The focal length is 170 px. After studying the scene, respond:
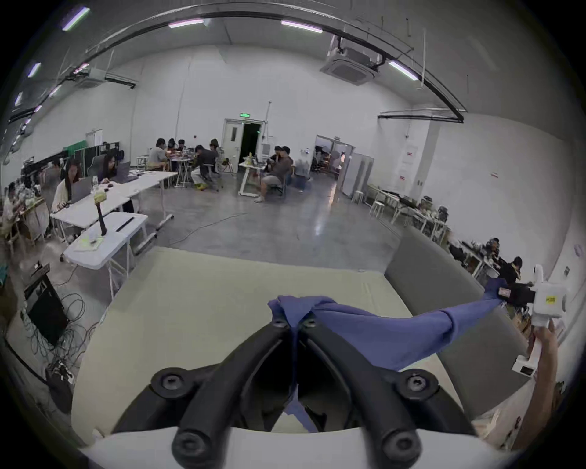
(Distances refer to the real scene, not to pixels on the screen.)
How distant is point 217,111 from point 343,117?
470.2 cm

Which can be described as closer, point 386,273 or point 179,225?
point 386,273

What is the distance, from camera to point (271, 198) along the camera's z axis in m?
4.24

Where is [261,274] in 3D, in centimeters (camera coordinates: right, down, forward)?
(-21.1, 26.0, 112.6)

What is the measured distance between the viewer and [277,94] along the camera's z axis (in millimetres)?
4857

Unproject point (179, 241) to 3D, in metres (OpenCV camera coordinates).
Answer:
(-1.454, 0.077, 1.910)

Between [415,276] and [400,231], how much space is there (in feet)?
13.18

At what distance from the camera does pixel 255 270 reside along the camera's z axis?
3.752 ft

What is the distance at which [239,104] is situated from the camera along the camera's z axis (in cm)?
485.4

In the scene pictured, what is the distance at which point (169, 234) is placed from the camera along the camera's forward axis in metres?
1.98

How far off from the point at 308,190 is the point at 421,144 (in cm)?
529.3

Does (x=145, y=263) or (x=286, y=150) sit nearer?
(x=145, y=263)

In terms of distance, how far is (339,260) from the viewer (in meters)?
2.41

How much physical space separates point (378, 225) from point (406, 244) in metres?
3.50

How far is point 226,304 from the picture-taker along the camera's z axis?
839 millimetres

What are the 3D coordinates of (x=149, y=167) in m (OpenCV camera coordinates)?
(-3.282, -1.544, 2.856)

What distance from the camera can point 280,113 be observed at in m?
5.23

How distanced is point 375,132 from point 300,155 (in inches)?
133.75

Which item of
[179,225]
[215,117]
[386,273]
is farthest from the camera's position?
[215,117]

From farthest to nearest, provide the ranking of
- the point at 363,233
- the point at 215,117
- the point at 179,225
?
the point at 215,117
the point at 363,233
the point at 179,225

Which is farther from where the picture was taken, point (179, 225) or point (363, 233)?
point (363, 233)

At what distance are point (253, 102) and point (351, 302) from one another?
6.67 m

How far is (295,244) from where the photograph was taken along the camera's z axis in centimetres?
255.0
